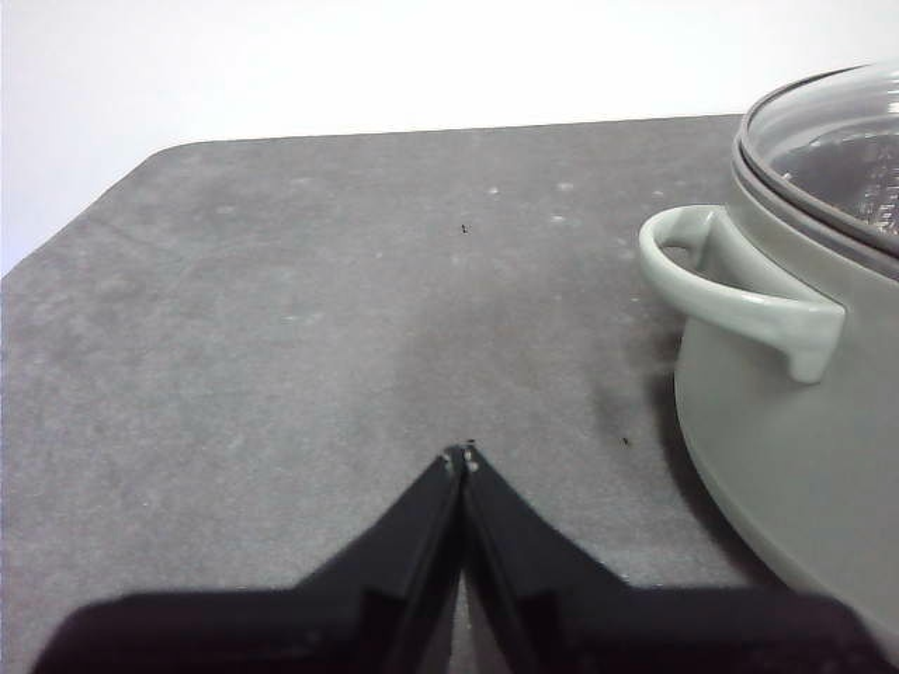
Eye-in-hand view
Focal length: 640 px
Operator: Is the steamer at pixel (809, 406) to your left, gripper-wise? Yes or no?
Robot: no
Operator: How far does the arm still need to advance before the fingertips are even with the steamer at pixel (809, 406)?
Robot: Still 5.0 centimetres.
